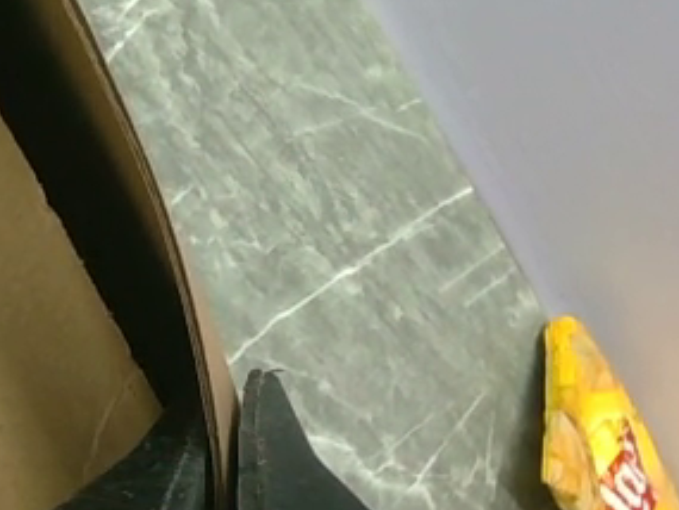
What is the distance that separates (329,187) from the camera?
0.506 metres

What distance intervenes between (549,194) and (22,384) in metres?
0.523

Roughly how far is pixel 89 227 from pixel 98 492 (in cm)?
5.8

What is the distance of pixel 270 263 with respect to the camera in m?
0.457

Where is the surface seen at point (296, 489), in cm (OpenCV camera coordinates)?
(-0.4, 2.4, 9.4)

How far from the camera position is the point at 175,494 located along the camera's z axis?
0.302 ft

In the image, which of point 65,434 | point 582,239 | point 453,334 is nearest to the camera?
point 65,434

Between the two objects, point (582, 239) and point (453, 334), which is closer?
point (453, 334)

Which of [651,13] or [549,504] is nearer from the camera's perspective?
[651,13]

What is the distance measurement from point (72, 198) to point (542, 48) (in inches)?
18.42

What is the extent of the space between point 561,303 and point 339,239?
0.730 ft

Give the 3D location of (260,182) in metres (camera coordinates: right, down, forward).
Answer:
(-0.040, -0.036, 0.465)

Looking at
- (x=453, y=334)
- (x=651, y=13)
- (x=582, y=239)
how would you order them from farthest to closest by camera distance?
(x=582, y=239), (x=453, y=334), (x=651, y=13)

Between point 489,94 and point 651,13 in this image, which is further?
point 489,94

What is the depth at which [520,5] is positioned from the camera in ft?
1.829

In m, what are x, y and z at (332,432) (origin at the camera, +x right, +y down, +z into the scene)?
(-0.004, 0.088, 0.462)

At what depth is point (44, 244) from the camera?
0.450 ft

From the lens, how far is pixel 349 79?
543 mm

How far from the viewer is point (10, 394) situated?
0.131 m

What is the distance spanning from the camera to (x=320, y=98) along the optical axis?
0.518 m

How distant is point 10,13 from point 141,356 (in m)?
0.056

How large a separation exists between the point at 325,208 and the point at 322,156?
1.18 inches

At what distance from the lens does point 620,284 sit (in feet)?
2.081
